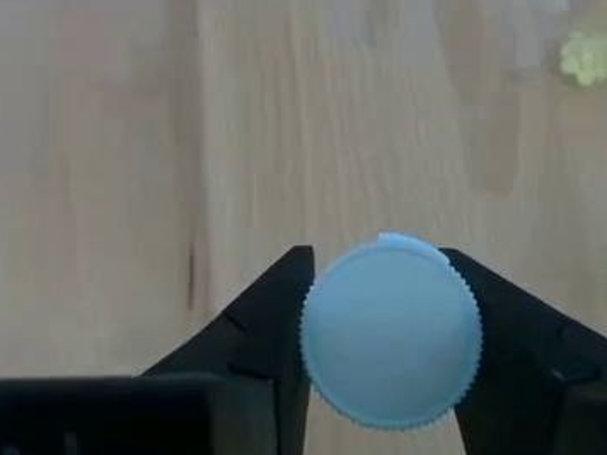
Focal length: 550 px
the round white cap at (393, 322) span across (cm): 2.6
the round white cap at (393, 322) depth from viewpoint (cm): 7.9
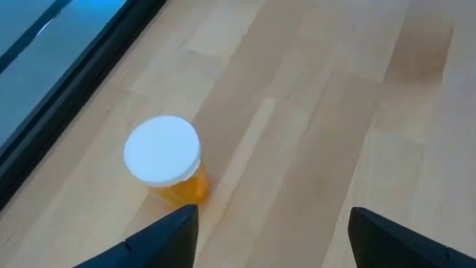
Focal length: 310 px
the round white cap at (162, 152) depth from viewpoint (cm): 18.4
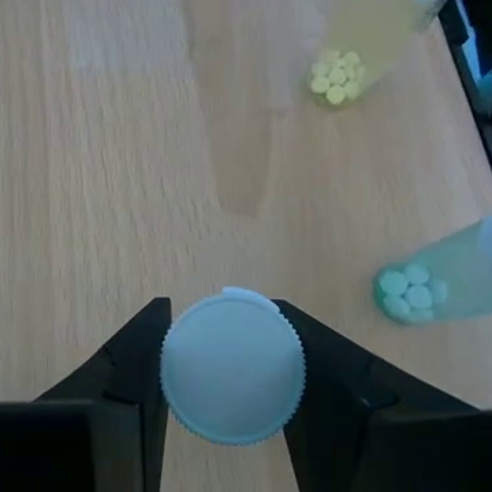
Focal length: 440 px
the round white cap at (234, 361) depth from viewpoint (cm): 7.9
